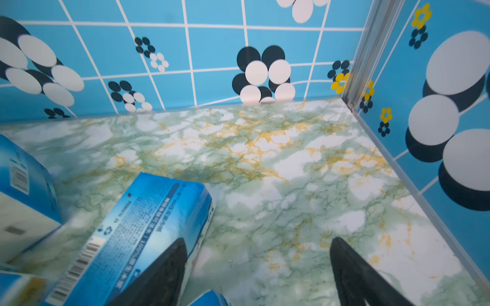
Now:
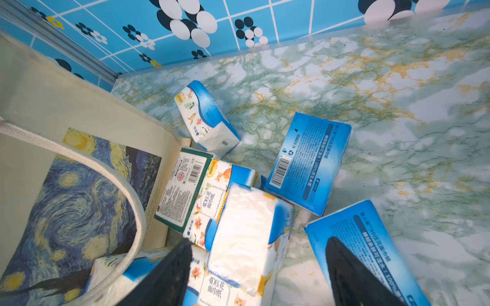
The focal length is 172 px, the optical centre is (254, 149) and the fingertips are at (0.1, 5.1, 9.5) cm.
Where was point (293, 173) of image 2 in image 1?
[97, 268]
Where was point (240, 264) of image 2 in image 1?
out of view
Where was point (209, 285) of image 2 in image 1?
out of view
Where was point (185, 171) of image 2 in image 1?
out of view
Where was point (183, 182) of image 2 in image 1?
out of view
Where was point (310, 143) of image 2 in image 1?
[143, 211]
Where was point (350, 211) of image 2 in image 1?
out of view
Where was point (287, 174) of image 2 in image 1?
[86, 273]
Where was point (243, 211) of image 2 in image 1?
out of view
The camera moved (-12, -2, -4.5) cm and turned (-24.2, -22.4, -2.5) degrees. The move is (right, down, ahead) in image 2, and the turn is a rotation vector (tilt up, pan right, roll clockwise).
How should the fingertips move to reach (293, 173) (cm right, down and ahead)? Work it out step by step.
In image 1: (97, 268)
Lens distortion: small
Corrected for the turn = (97, 268) rotated by (24.2, 22.4, 2.5) degrees = (202, 164)
Shift in x = 202 - 293 = -91 px
Pixels from centre = 202 - 254 = -52 px
Depth = (focal length * move right - pixels from centre * move ahead) / shift = (172 * (-12) - (-52) * (-4.5)) / (-91) = (-2064 - 234) / (-91) = -2298 / (-91) = 25.3 cm
Right of the camera: about 5.7 cm
Down from the camera: about 3.3 cm
From the fingertips = (right, down, depth) - fingertips = (5.7, 3.3, 25.3) - (0.1, 5.1, 9.5) = (5.6, -1.8, 15.8) cm
Between the fingers? no
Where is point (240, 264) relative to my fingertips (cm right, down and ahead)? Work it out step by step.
In image 1: out of view, so can't triangulate
Depth: about 17.7 cm
Right of the camera: about -1.4 cm
Down from the camera: about 11.1 cm
From the fingertips = (right, down, depth) - fingertips = (-1.4, 11.1, 17.7) - (0.1, 5.1, 9.5) = (-1.5, 6.0, 8.2) cm
Between the fingers? no
